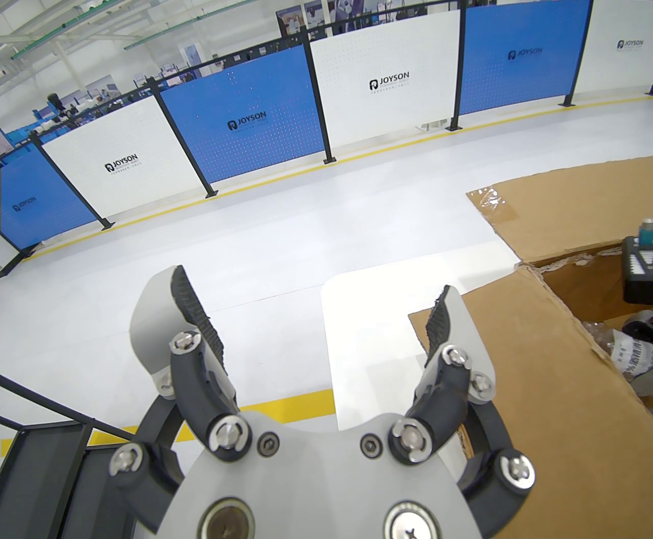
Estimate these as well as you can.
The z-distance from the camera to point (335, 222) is 1.927 meters.
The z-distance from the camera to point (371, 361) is 0.360 meters.
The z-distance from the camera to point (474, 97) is 2.474 meters.
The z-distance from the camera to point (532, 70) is 2.295 meters.
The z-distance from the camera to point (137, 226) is 2.694 meters.
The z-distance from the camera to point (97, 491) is 0.841 meters.
